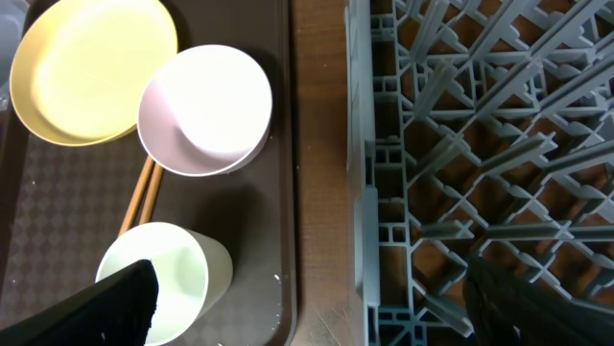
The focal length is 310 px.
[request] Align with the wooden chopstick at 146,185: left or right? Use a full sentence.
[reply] Relative to the end effector, the wooden chopstick at 146,185 falls on the left.
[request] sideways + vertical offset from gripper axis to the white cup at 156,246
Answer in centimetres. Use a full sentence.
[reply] Move the gripper 10.3 cm to the left and 6.6 cm down.
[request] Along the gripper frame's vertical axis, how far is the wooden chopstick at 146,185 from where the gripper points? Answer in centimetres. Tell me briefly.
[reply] It's 6.4 cm down.
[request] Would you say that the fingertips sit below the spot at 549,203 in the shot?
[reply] Yes.
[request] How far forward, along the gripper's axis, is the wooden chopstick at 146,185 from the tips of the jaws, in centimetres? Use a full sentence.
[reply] The remaining forward travel before the fingers are even with the wooden chopstick at 146,185 is 19.0 cm.
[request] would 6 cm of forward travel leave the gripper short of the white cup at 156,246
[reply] Yes
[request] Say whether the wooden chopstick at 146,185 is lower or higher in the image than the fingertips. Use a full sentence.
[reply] In the image, the wooden chopstick at 146,185 appears higher than the fingertips.
